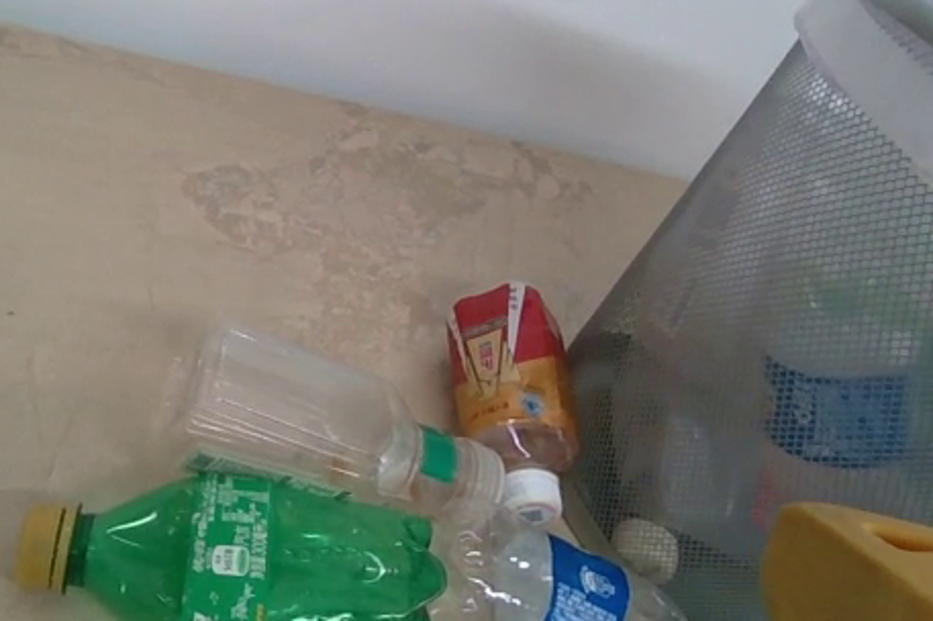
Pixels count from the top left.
Q1. Which way would you flick the blue-labelled bottle at (584, 617), right or left from the camera's view, to shrink its gap to the green bottle at (258, 568)?
A1. left

Q2. In a left-right flipped copy of this picture, which side would the red-labelled bottle at (511, 374) be on relative to the green bottle at (258, 568), right or left?
A2. left

